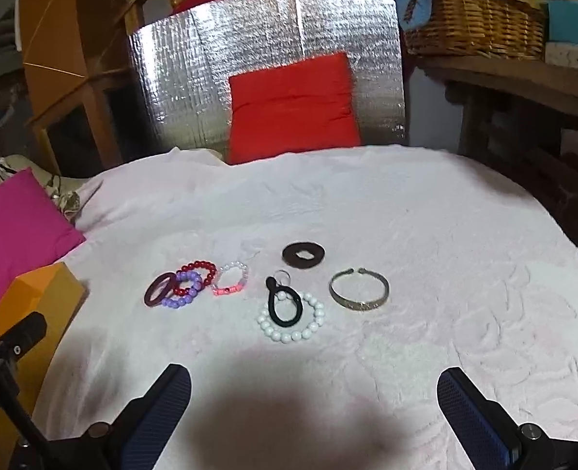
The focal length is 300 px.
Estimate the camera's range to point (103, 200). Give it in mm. 712 mm
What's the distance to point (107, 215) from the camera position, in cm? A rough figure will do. 70 cm
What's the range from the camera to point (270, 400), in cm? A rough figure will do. 21 cm
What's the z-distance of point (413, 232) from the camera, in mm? 366 mm
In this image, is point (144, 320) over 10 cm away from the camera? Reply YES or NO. YES
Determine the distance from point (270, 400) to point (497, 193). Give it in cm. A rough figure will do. 49 cm
